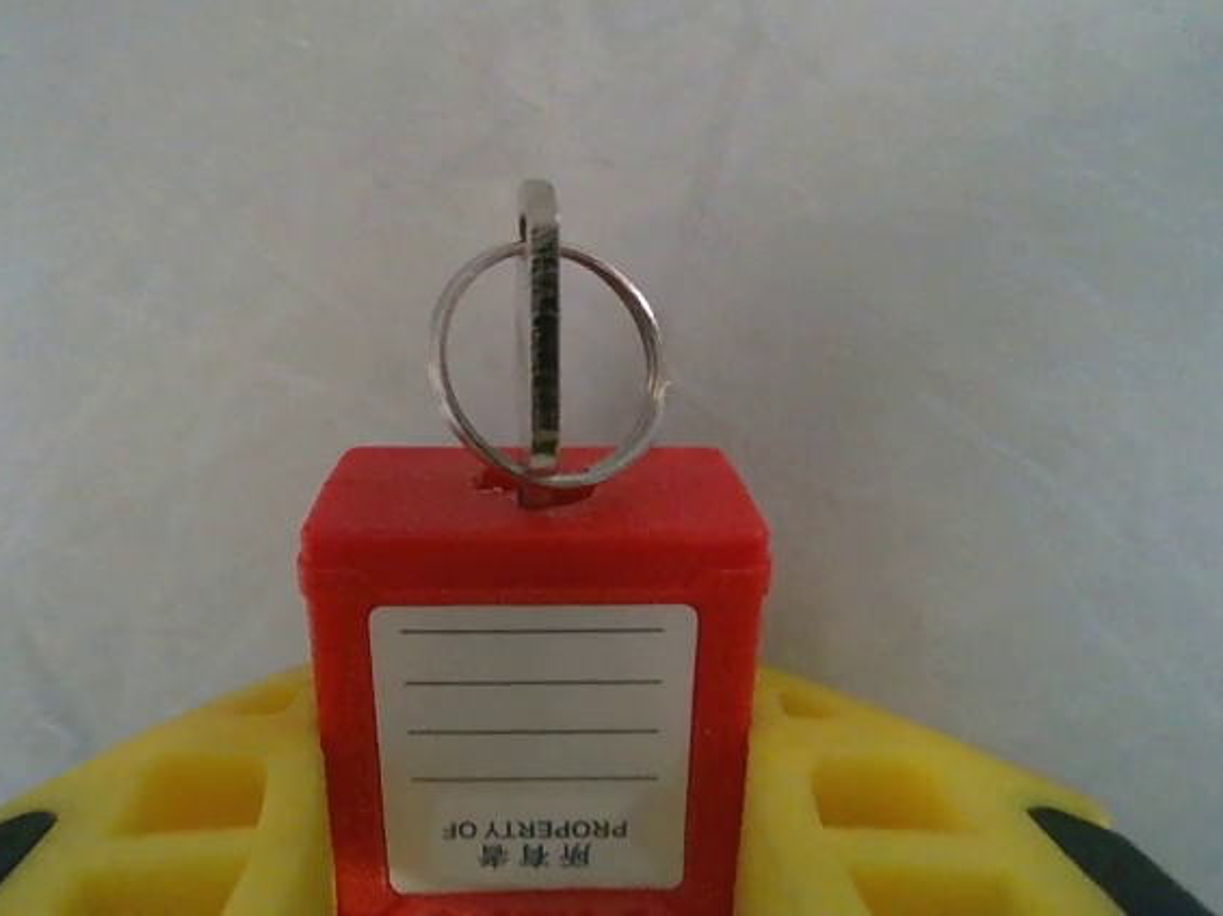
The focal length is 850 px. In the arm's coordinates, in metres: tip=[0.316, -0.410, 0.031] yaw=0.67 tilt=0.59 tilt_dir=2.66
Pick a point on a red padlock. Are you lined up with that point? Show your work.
Red padlock: at (535, 678)
Spot straight below the gripper: (561, 696)
Error right in the image ≈ 0.006 m (measured in the arm's xy plane; from this camera angle, the point appears left of the landing spot)
Error up in the image ≈ 0.011 m
Image right, in the arm's axes = (cos(yaw), sin(yaw)) = (cos(0.67), sin(0.67)) = (0.784, 0.621)
Image up, in the arm's axes = (-sin(yaw), cos(yaw)) = (-0.621, 0.784)
Move = error right · image right + error up · image up = 0.006 · (0.784, 0.621) + 0.011 · (-0.621, 0.784) = (-0.002, 0.012) m
Target = tip + move = (0.316, -0.410) + (-0.002, 0.012) = (0.314, -0.398) m
Length of the move = √((-0.002)² + 0.012²) = 0.012 m
Lined up (within 0.02 m)? 0.012 < 0.02, so yes
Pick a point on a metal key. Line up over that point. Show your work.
Metal key: at (542, 343)
Spot straight below the gripper: (561, 696)
Error right in the image ≈ 0.008 m (measured in the arm's xy plane; from this camera angle, the point appears left of the landing spot)
Error up in the image ≈ 0.037 m
Image right, in the arm's axes = (cos(yaw), sin(yaw)) = (cos(0.67), sin(0.67)) = (0.784, 0.621)
Image up, in the arm's axes = (-sin(yaw), cos(yaw)) = (-0.621, 0.784)
Move = error right · image right + error up · image up = 0.008 · (0.784, 0.621) + 0.037 · (-0.621, 0.784) = (-0.017, 0.034) m
Target = tip + move = (0.316, -0.410) + (-0.017, 0.034) = (0.299, -0.376) m
Length of the move = √((-0.017)² + 0.034²) = 0.038 m
Already lined up (within 0.02 m)? 0.038 ≥ 0.02, so no
